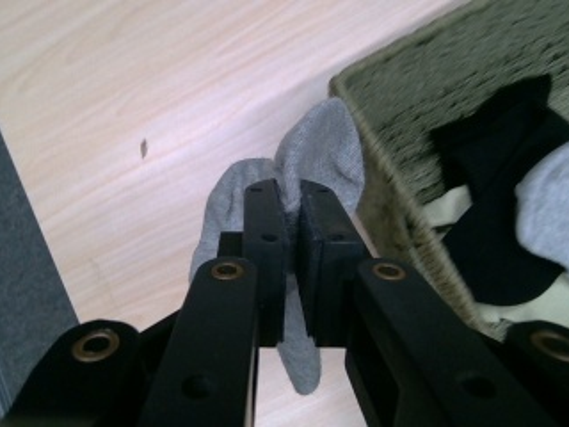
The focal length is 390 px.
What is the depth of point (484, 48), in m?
0.254
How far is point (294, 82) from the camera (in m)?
0.317
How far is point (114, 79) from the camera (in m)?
0.337
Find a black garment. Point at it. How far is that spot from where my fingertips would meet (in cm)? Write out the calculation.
Where the fingertips would meet: pixel (294, 220), depth ≈ 11.2 cm
Black garment: pixel (491, 146), depth ≈ 25.4 cm
Ahead = object depth − fingertip depth = 25.4 − 11.2 = 14.2 cm
Right of the fingertips ≈ 14.4 cm
Down from the fingertips ≈ -4.6 cm
Distance = √(ahead² + right² + down²) = √(14.2² + 14.4² + (-4.6)²) = 20.7 cm
